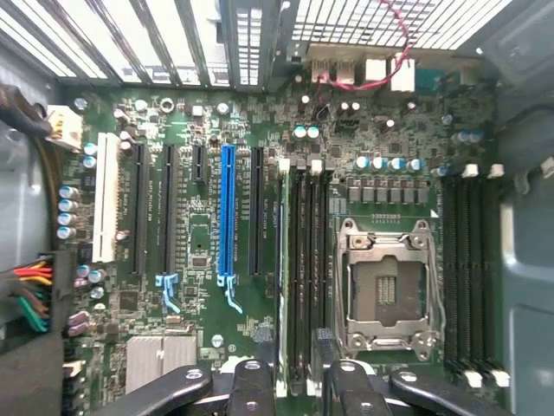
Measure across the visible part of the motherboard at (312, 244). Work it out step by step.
Real size ≈ 31.2 cm
Edges: (62, 243), (493, 245)
Size in pixels = √((493 - 62)² + (245 - 243)²) = 431 px
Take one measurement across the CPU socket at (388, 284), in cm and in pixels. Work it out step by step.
Real size ≈ 8.3 cm
Edges: (387, 349), (390, 232)
Size in pixels = √((390 - 387)² + (349 - 232)²) = 117 px
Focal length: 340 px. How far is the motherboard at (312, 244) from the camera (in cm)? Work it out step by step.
Distance = focal length × real size / size in pixels = 340 × 31.2 / 431 = 24.6 cm
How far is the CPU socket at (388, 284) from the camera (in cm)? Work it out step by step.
Distance = focal length × real size / size in pixels = 340 × 8.3 / 117 = 24.1 cm
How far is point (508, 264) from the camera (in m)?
0.253
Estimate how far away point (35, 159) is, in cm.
21.8
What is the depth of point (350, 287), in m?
0.241
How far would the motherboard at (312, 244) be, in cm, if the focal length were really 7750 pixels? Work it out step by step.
Distance = focal length × real size / size in pixels = 7750 × 31.2 / 431 = 561.0 cm
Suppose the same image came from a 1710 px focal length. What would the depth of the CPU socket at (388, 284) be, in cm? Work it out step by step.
Distance = focal length × real size / size in pixels = 1710 × 8.3 / 117 = 121.3 cm
